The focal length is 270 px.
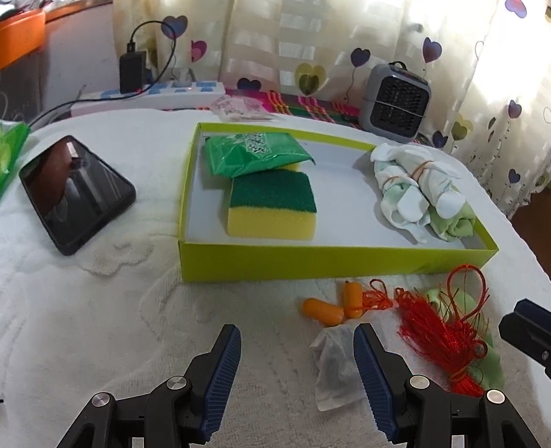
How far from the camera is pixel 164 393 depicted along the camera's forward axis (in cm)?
6.5

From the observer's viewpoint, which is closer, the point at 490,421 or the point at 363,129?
the point at 490,421

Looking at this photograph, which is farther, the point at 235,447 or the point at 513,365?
the point at 513,365

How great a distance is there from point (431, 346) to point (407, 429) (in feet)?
0.37

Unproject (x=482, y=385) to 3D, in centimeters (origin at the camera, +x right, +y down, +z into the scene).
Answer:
(14.4, 10.8, 12.0)

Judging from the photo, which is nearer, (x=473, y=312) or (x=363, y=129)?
(x=473, y=312)

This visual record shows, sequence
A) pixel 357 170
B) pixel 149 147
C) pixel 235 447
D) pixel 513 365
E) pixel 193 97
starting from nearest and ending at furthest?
pixel 235 447
pixel 513 365
pixel 149 147
pixel 357 170
pixel 193 97

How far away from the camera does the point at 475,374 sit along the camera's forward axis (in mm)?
127

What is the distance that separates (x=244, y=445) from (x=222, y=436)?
0.036 ft

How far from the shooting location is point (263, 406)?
0.363 feet

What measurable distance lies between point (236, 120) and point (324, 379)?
30.0 centimetres

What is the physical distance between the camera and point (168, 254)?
0.17 meters

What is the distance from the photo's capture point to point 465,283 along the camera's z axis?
0.20m

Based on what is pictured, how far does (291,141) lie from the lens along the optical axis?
210 mm

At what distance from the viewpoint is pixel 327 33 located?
40.6 cm

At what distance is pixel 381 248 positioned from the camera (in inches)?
6.08

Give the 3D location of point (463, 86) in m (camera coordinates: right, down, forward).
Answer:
(0.401, -0.325, 0.432)

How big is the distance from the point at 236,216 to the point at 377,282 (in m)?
0.11

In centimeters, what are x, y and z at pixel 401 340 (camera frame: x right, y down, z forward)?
(8.2, 7.5, 15.0)

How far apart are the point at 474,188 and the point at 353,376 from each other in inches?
16.89

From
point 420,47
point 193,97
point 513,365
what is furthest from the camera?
point 420,47

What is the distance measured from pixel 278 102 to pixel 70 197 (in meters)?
0.39

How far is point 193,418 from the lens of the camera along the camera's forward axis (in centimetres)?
6.0
